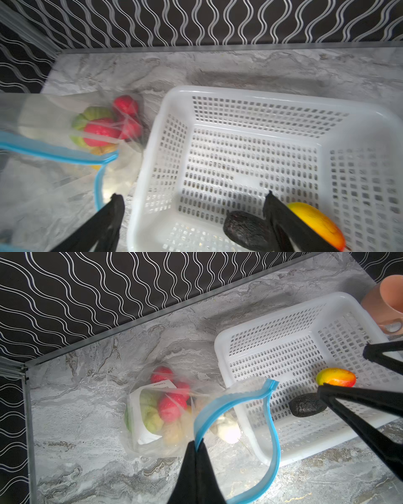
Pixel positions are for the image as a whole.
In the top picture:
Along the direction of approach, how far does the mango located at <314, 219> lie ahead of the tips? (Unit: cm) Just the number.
7

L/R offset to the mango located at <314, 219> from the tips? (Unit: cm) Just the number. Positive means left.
-19

